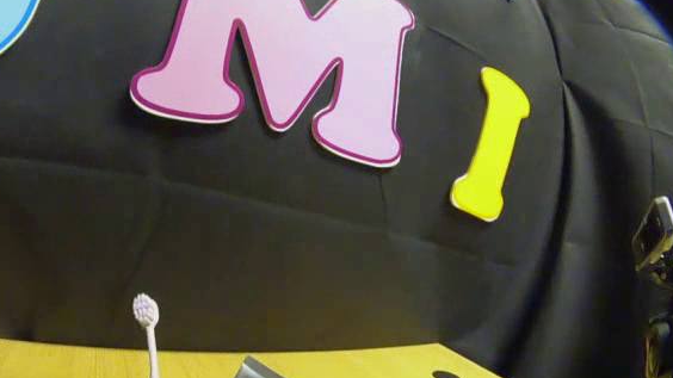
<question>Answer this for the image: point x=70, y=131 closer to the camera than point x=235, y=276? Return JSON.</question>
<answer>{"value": true}</answer>
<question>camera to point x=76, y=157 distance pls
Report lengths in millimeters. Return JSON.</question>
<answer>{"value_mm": 306}</answer>
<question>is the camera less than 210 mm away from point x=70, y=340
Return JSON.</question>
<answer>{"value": false}</answer>
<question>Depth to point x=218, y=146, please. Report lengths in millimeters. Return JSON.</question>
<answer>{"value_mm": 390}</answer>
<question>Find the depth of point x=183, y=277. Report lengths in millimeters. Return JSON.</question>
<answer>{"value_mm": 396}</answer>
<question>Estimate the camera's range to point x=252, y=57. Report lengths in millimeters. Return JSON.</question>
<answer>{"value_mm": 393}</answer>
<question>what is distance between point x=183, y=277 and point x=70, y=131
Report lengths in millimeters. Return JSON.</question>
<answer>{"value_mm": 223}</answer>
